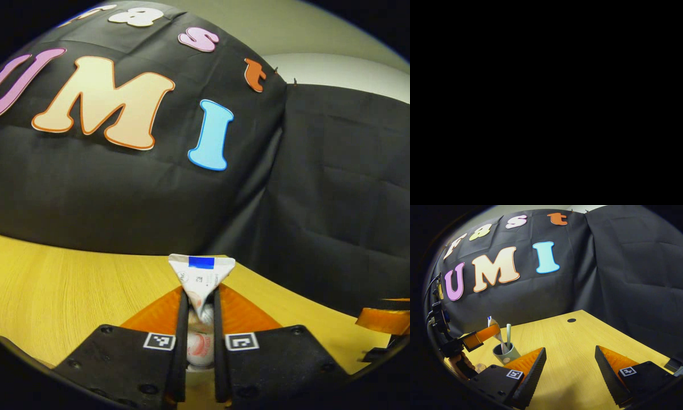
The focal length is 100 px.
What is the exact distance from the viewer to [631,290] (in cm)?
44.2

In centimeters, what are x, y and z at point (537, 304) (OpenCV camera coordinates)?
(-6.4, -2.7, 69.2)

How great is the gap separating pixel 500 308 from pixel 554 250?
622mm

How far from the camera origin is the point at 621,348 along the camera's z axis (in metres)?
0.223

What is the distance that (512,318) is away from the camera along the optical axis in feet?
2.245

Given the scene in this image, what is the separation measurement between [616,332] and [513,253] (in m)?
0.839

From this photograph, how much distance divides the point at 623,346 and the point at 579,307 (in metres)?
0.547

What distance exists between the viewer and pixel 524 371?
83 mm

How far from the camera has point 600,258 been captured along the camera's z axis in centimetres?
59.8

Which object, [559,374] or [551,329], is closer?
[559,374]

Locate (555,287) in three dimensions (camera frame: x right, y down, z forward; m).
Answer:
(0.058, -0.161, 0.685)

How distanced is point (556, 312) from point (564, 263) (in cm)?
42.3

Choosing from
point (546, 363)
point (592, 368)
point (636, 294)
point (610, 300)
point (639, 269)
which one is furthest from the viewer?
point (610, 300)

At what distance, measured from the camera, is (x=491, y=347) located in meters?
0.399

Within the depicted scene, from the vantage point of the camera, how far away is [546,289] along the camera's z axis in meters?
0.679

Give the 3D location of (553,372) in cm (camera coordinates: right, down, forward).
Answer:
(0.8, 21.1, 22.2)

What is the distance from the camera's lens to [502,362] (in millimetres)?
218

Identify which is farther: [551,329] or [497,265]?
[497,265]

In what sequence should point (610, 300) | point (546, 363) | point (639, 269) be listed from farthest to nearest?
point (610, 300) > point (639, 269) > point (546, 363)

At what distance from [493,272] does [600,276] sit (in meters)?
0.840

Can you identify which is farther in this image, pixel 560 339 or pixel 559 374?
pixel 560 339

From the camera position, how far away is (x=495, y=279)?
1.996 ft

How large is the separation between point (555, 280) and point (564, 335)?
44.6 cm
